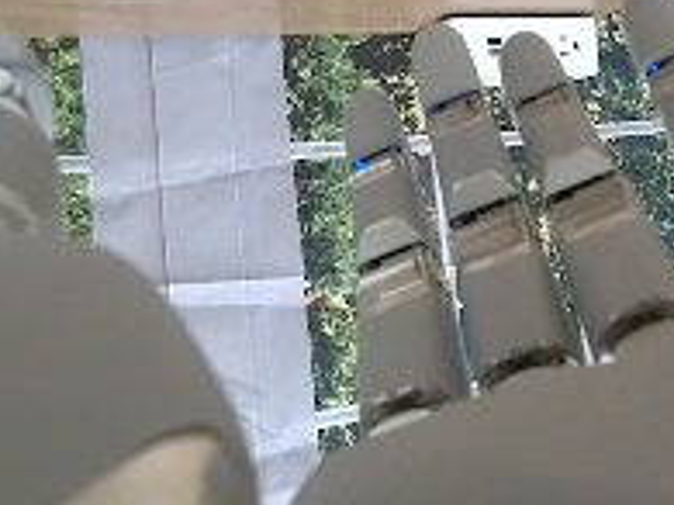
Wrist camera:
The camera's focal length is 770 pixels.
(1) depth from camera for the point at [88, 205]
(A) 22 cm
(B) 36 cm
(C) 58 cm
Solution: (C)
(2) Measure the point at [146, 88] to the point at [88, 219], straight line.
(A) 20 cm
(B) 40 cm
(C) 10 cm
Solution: (C)
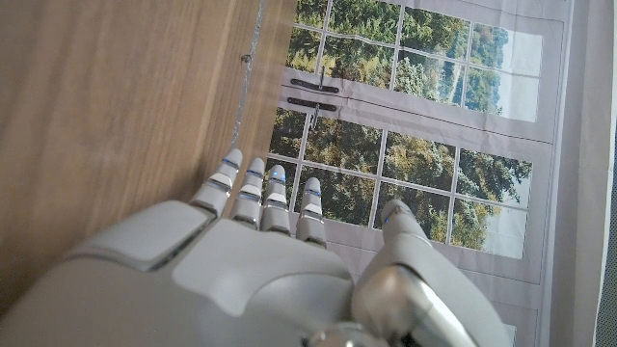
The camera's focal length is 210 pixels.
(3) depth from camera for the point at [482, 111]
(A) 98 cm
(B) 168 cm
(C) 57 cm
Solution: (C)
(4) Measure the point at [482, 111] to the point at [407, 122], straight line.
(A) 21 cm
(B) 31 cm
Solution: (A)
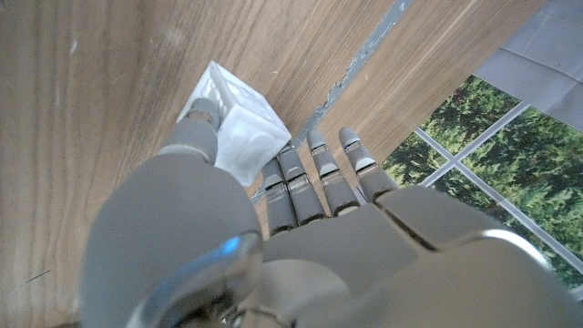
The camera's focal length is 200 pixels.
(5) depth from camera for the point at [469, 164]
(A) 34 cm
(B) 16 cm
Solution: (A)
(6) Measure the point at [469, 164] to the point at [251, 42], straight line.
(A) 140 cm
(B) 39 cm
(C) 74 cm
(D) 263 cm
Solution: (B)
